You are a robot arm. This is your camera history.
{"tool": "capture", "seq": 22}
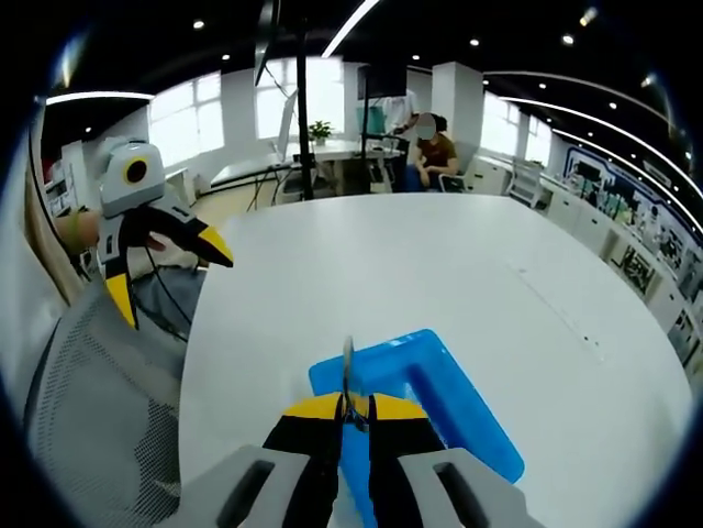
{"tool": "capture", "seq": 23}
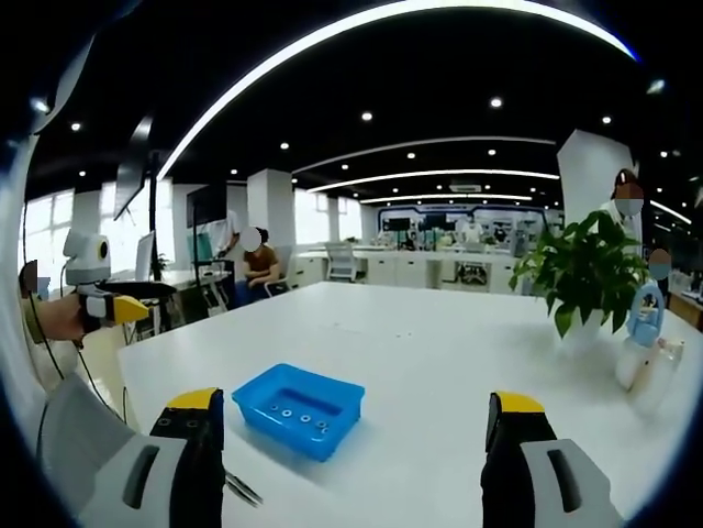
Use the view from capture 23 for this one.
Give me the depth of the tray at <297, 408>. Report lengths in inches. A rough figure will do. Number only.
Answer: 13
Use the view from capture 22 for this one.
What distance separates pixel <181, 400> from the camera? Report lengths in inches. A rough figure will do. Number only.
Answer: 7
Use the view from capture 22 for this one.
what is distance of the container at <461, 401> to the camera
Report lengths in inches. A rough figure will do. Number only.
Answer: 7
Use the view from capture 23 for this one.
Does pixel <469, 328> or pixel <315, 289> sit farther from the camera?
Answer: pixel <315, 289>
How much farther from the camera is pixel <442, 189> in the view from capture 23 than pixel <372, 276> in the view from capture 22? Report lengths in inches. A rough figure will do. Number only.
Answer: 182
